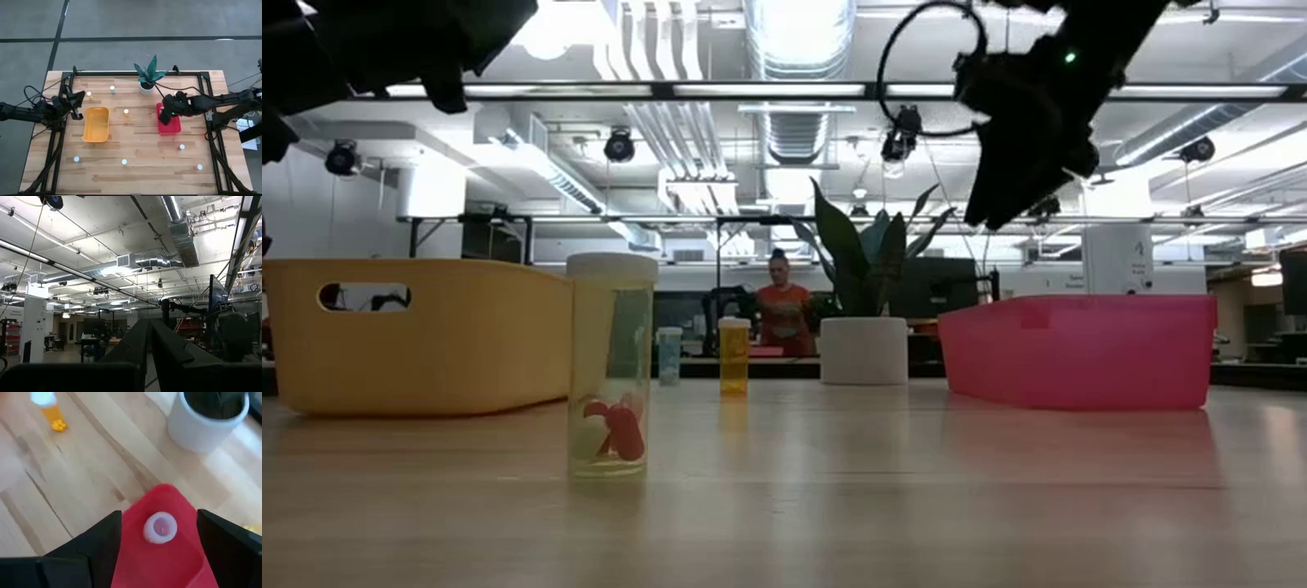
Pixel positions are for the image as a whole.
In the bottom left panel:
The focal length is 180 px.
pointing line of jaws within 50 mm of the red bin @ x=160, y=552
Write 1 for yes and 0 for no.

0

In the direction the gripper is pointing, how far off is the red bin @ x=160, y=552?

91 mm.

